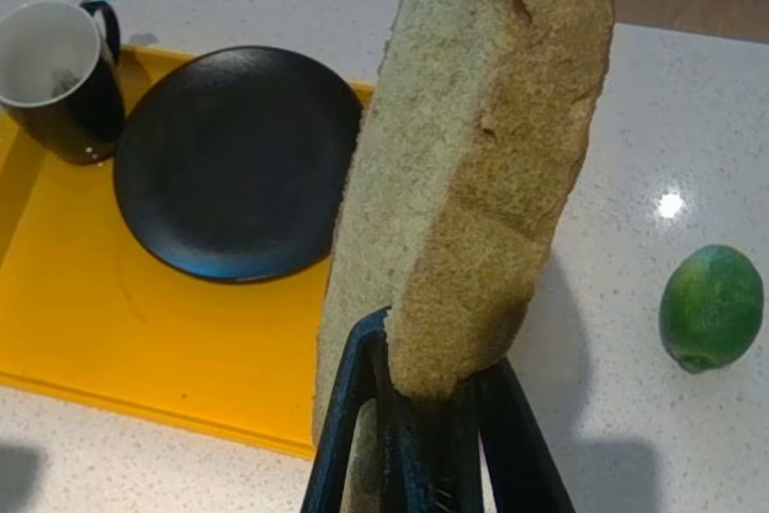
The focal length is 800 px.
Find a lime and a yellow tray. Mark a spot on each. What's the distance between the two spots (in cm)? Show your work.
Lime: at (711, 306), depth ~ 51.4 cm
Yellow tray: at (68, 326), depth ~ 60.3 cm
Offset in the image plane ~ 44.9 cm
Depth offset = 60.3 - 51.4 = 8.9 cm
Total distance = sqrt(offset in the image plane**2 + depth offset**2) = sqrt(44.9**2 + 8.9**2) = 45.8 cm
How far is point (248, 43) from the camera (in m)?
0.671
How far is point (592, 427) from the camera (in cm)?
55.6
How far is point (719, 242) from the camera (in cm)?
58.5
